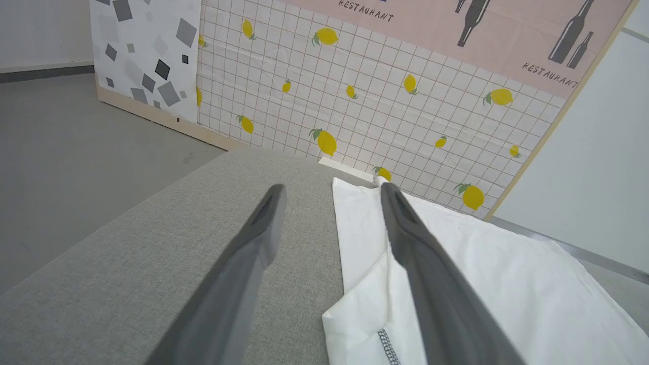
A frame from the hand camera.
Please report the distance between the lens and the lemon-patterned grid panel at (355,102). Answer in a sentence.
Relative to the camera, the lemon-patterned grid panel at (355,102) sits at a depth of 88.6 cm.
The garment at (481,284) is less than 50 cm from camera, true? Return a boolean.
true
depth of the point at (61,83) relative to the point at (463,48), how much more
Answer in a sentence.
The point at (61,83) sits deeper in the scene than the point at (463,48), by 50.1 cm.
